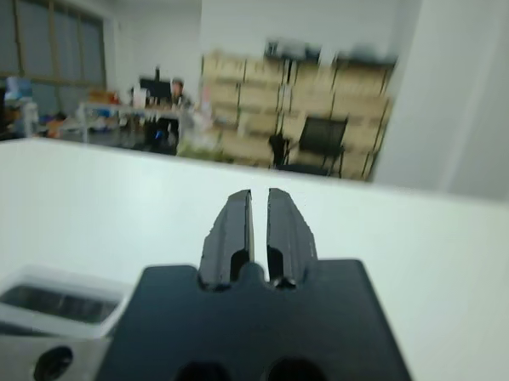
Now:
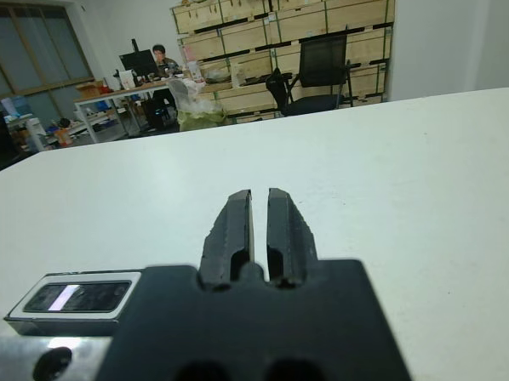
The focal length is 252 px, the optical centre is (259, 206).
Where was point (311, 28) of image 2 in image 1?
[318, 107]
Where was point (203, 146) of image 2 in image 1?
[206, 177]
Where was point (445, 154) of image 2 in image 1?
[435, 244]
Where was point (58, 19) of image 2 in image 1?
[92, 28]
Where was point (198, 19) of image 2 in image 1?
[223, 70]
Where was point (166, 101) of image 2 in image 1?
[169, 128]
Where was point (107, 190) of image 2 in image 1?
[100, 193]
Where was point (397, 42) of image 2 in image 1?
[388, 139]
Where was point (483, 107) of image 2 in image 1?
[465, 212]
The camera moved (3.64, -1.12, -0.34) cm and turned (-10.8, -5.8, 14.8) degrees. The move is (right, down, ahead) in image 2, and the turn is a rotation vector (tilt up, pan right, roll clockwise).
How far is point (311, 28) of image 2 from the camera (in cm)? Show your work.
Match in image 1: (318, 107)
Lens distortion: small
With the camera's turn undone = (318, 107) rotated by (10.8, 5.8, -14.8) degrees = (315, 26)
Shift in x = 315 - 311 = 4 px, too small to triangulate
Depth by eye ≈ 227.3 cm
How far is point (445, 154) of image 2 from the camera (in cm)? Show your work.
Match in image 1: (435, 244)
Lens distortion: small
With the camera's turn undone = (435, 244) rotated by (10.8, 5.8, -14.8) degrees = (475, 144)
Shift in x = 475 - 445 = 30 px
Pixels from centre = 475 - 259 = 216 px
Depth = (focal length × move right - pixels from centre × move ahead) / shift = (252 × 3.64 - 216 × (-0.34)) / 30 = (917.28 - (-73.44)) / 30 = 990.72 / 30 = 33.0 cm
